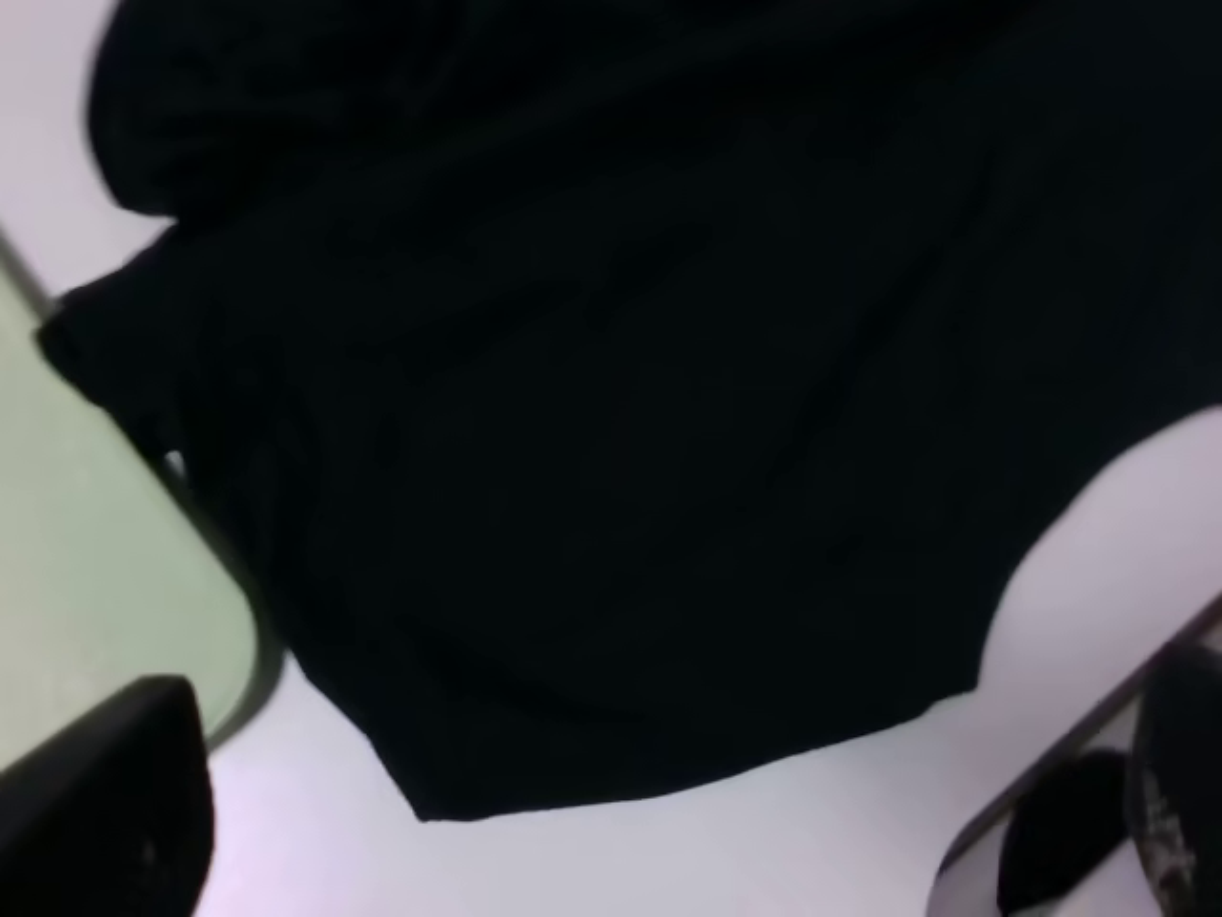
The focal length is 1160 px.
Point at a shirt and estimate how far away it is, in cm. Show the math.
Pixel: (631, 383)
Edges: (107, 410), (1200, 410)
Size in pixels = 1200 − 107 = 1093 px
Physical size ≈ 38.6 cm
Distance = focal length × physical size / size in pixels = 1160 × 38.6 / 1093 = 41.0 cm
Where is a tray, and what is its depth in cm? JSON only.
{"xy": [86, 574], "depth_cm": 40.0}
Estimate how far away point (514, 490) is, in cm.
40.7
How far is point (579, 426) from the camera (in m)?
0.412
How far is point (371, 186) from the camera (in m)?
0.410
